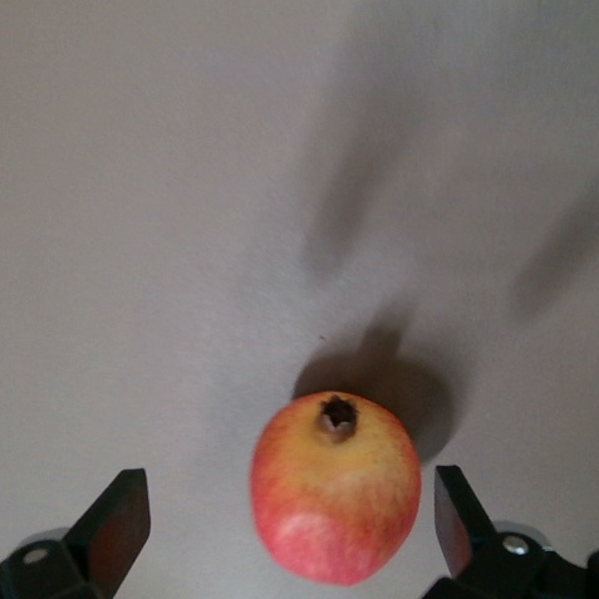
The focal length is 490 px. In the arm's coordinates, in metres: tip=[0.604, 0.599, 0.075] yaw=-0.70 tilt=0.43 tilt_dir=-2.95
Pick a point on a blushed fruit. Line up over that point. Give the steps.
Blushed fruit: pixel (337, 479)
Going straight down, the gripper lands at: (315, 423)
Error right in the image ≈ 0.012 m
Error up in the image ≈ -0.012 m
Image right, in the arm's axes = (cos(yaw), sin(yaw)) = (cos(-0.70), sin(-0.70)) = (0.765, -0.644)
Image up, in the arm's axes = (-sin(yaw), cos(yaw)) = (0.644, 0.765)
Move = error right * image right + error up * image up = 0.012 * (0.765, -0.644) + (-0.012) * (0.644, 0.765) = (0.001, -0.017) m
New position = tip + move = (0.604, 0.599) + (0.001, -0.017) = (0.605, 0.582) m
Length of the move = sqrt(0.001^2 + (-0.017)^2) = 0.017 m
Lined up before the move (within 0.02 m)? 0.017 < 0.02, so yes
